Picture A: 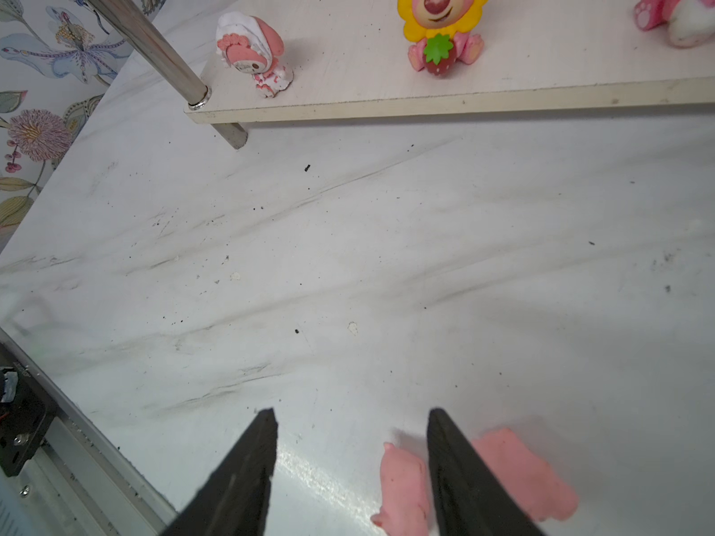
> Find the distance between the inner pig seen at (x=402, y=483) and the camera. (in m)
0.176
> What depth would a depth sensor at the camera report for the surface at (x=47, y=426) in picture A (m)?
0.322
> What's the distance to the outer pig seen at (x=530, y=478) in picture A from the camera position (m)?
0.154
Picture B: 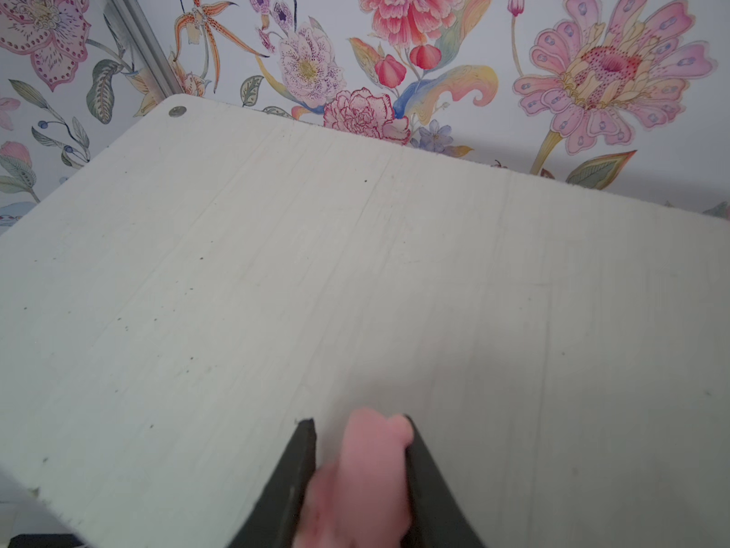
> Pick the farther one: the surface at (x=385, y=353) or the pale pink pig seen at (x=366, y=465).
surface at (x=385, y=353)
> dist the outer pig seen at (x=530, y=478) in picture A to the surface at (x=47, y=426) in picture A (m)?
0.457
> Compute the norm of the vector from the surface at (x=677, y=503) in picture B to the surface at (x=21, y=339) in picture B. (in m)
0.242
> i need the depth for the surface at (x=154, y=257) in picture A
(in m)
0.352
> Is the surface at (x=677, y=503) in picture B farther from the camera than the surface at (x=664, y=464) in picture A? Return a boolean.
False
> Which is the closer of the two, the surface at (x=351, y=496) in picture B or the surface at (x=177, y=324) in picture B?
surface at (x=351, y=496) in picture B
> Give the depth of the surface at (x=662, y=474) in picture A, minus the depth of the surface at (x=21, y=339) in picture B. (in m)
0.037
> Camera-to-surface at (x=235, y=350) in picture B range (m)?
0.121
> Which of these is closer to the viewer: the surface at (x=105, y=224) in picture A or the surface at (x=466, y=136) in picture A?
surface at (x=466, y=136) in picture A
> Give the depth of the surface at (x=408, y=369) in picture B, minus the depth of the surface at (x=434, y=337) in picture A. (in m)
-0.104
